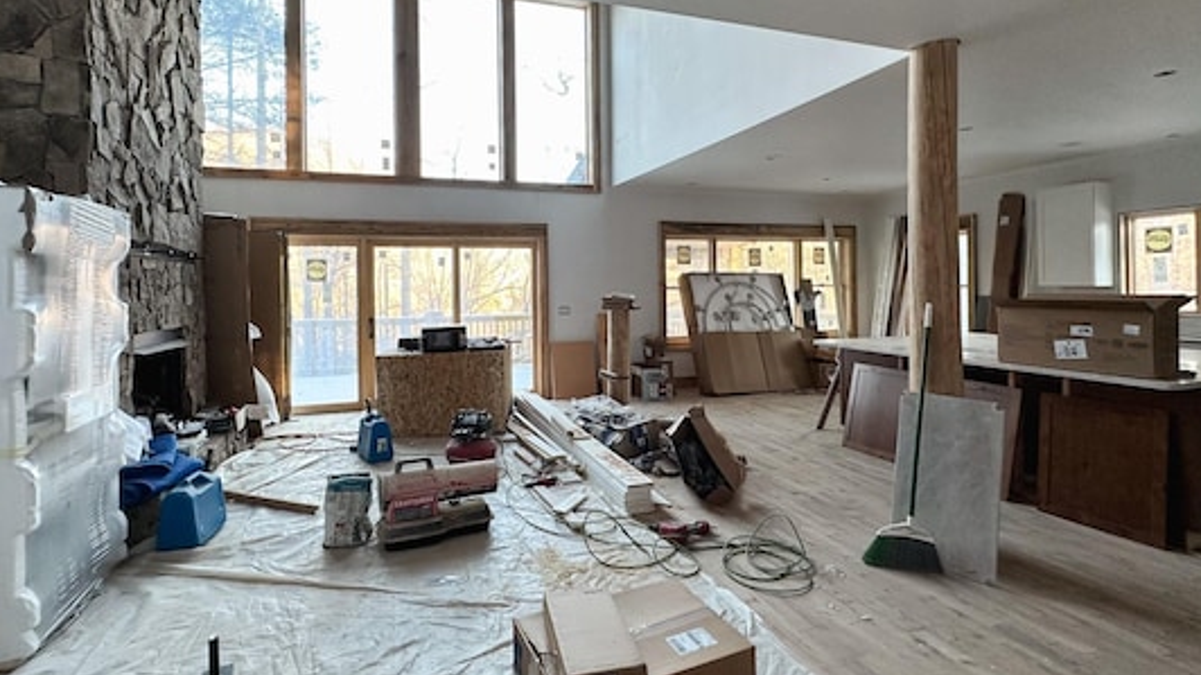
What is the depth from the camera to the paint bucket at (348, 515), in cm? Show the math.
Edges: (348, 472), (348, 548)
Actual span across the line of sight ≈ 38.6 cm
Apparent span = 548 − 472 = 76 px
Focal length ≈ 580 px
Depth = focal length × actual span ÷ apparent span = 580 × 38.6 ÷ 76 = 294.6 cm
